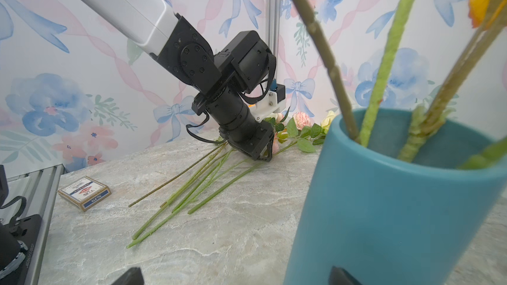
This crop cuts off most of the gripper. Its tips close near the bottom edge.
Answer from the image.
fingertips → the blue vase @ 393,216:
0.075 metres
